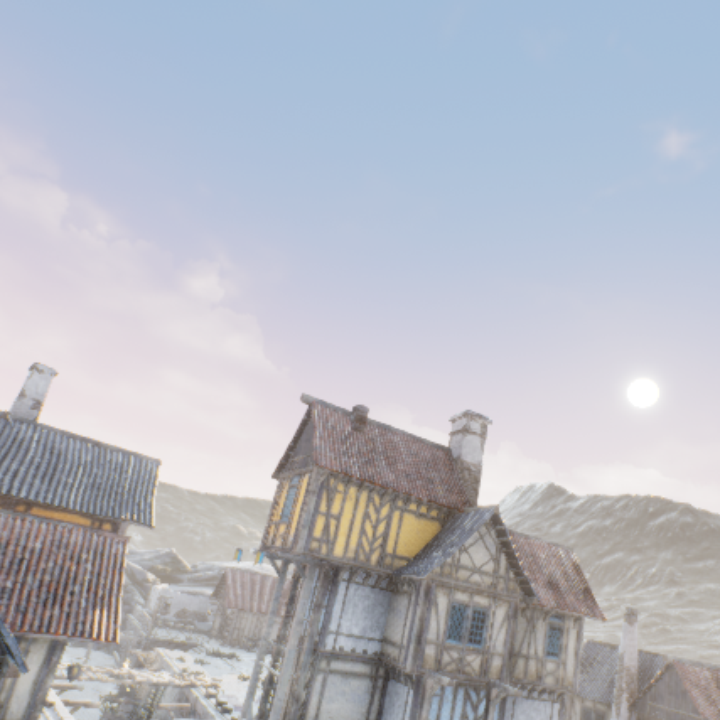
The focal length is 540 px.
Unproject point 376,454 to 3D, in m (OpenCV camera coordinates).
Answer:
(0.77, 3.92, 20.95)

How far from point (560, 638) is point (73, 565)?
59.3 ft

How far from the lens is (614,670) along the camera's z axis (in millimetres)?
27587

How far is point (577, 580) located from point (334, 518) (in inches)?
473

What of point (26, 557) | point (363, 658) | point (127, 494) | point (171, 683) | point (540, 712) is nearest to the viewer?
point (26, 557)

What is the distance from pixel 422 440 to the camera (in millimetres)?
23575

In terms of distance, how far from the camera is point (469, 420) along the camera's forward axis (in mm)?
24094

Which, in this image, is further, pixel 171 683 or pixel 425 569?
pixel 171 683

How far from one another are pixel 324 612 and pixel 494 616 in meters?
6.13

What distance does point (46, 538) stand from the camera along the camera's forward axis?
1747 cm

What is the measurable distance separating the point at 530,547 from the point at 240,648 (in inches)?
1201

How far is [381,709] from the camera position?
18.0 meters

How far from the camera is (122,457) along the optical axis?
80.7 feet

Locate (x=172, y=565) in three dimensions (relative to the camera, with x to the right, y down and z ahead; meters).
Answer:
(-21.70, 24.96, 63.85)

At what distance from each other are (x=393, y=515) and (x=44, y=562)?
36.7ft

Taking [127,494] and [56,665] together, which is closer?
[56,665]

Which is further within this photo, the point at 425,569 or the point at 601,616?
the point at 601,616

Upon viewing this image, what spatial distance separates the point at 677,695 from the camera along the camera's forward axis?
2261 centimetres

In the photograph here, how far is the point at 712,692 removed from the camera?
22.8m

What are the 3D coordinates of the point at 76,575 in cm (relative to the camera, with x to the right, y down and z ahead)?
(-868, 690, 1709)

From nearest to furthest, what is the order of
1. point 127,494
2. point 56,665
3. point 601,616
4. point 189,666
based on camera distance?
point 56,665, point 601,616, point 127,494, point 189,666

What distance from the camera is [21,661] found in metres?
10.6

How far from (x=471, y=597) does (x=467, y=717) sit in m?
3.96
